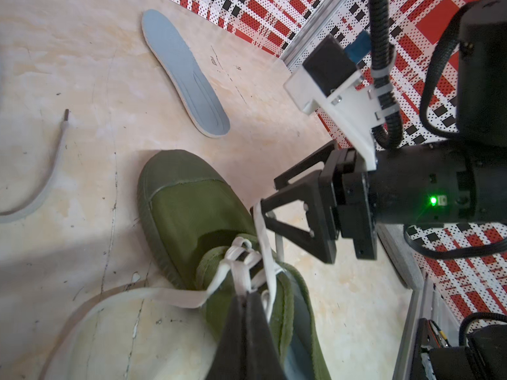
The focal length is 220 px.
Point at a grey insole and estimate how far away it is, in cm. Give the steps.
Pixel: (166, 42)
Opposite edges: (147, 10), (220, 136)
Span in pixels = sqrt((220 - 147)^2 + (136 - 10)^2) = 146 px
Actual span: about 22.9 cm
Distance from the camera = focal length * actual span / span in pixels = 220 * 22.9 / 146 = 34.5 cm
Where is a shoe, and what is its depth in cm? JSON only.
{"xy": [194, 215], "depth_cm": 18.4}
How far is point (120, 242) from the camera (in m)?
0.175
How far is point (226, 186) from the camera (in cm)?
22.4
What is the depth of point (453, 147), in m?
0.148
